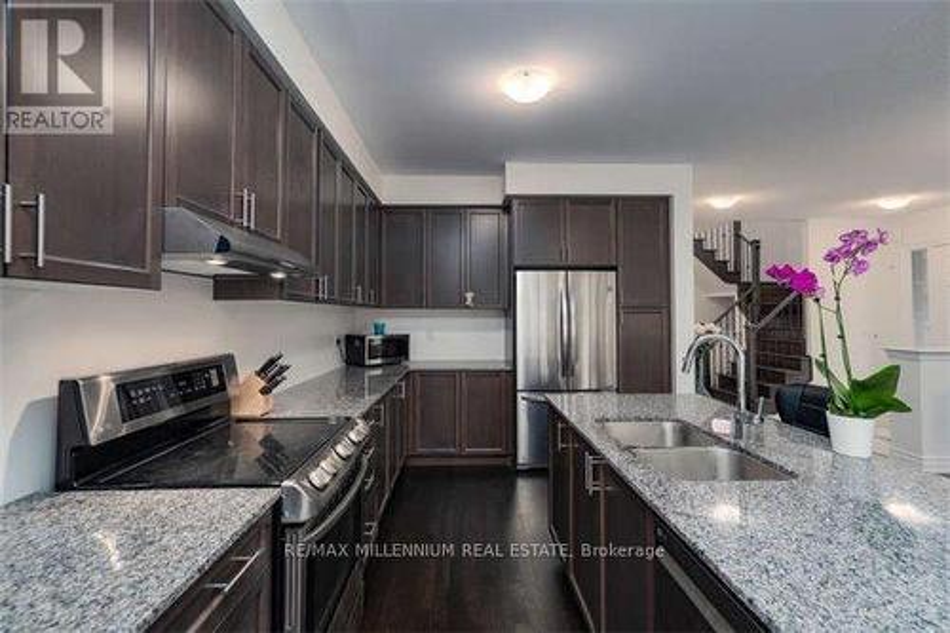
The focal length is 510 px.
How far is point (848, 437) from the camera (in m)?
1.552
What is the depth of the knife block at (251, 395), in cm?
220.9
